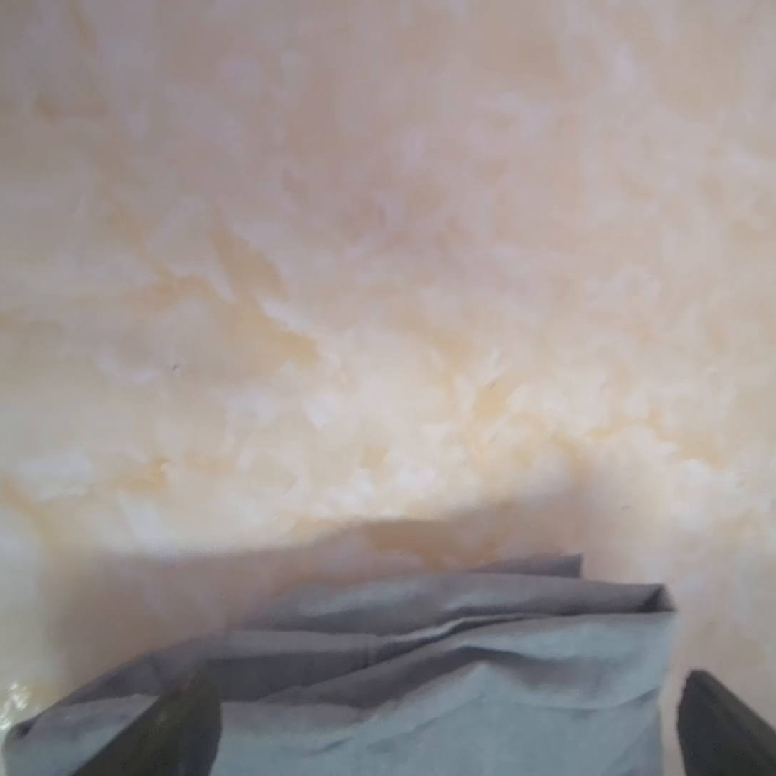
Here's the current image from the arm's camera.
* **measured fingertip distance to the grey cloth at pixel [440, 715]:** 3.7 inches.
